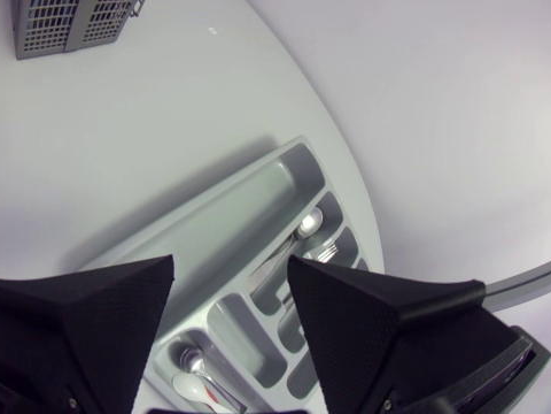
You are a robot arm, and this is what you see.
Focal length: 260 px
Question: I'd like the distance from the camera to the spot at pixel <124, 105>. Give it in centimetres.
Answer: 24.5

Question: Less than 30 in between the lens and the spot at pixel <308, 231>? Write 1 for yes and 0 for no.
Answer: 1

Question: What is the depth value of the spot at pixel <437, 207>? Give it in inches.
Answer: 25.5

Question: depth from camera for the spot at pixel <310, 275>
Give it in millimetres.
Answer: 94

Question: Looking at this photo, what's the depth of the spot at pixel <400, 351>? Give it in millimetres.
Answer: 46

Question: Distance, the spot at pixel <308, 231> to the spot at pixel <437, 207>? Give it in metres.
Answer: 0.490

